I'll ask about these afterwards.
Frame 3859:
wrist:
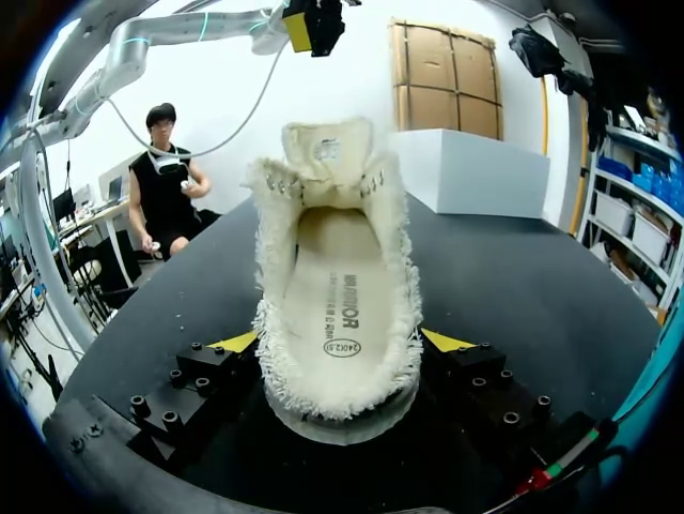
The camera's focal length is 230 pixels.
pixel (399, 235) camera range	11.0 cm
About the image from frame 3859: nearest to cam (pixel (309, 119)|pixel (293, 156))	Pixel (293, 156)
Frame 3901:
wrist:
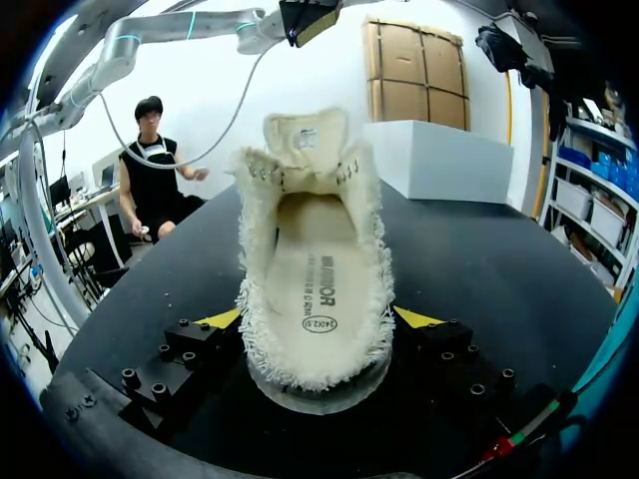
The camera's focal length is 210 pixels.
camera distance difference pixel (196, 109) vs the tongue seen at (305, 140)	106.1 cm
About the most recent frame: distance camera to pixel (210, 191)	156.6 cm
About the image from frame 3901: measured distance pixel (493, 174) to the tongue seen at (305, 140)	41.7 cm
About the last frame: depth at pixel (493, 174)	32.7 cm
